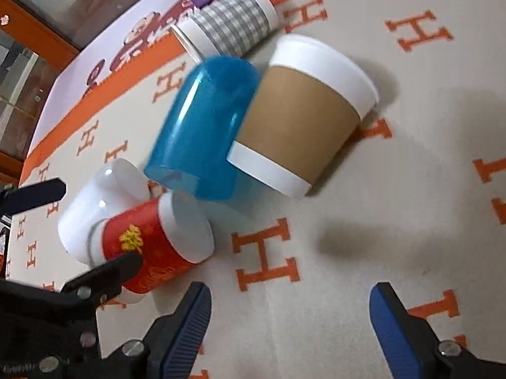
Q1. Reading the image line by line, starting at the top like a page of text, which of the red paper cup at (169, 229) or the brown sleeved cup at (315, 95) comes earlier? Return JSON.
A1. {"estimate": "the brown sleeved cup"}

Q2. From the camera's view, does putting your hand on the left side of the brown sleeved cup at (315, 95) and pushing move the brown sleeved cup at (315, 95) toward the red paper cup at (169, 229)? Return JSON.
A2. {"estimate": "no"}

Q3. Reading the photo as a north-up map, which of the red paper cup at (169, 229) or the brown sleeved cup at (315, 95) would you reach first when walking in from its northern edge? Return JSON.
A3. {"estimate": "the brown sleeved cup"}

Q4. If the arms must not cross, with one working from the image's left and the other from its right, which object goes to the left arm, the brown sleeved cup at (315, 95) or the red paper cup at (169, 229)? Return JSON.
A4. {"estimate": "the red paper cup"}

